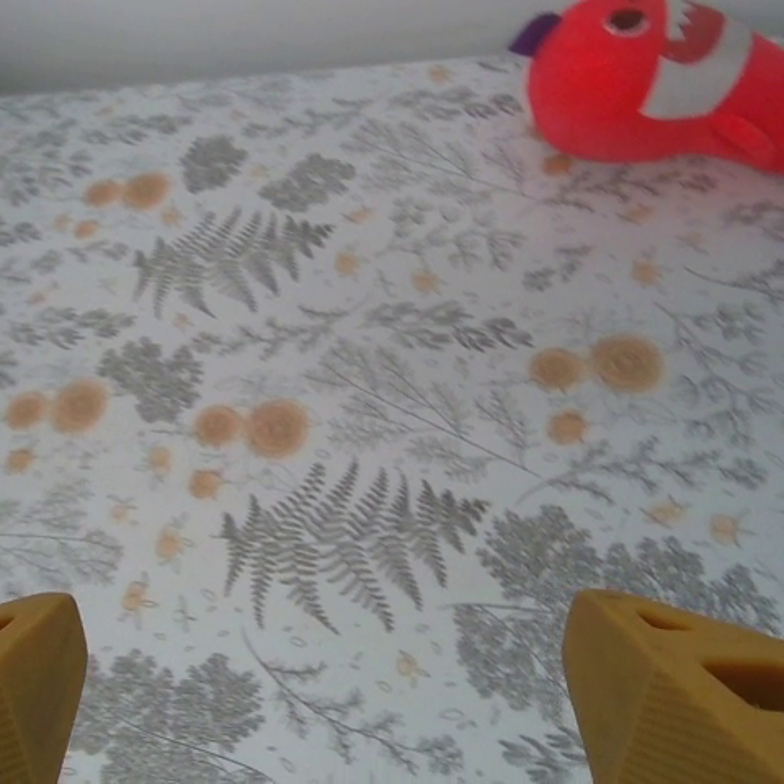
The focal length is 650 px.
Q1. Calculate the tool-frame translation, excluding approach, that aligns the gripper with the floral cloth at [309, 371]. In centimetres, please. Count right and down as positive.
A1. -0.8, 10.5

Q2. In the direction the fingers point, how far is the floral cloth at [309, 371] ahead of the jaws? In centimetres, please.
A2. 31.8

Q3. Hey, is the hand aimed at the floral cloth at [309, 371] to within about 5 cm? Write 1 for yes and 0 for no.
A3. 0

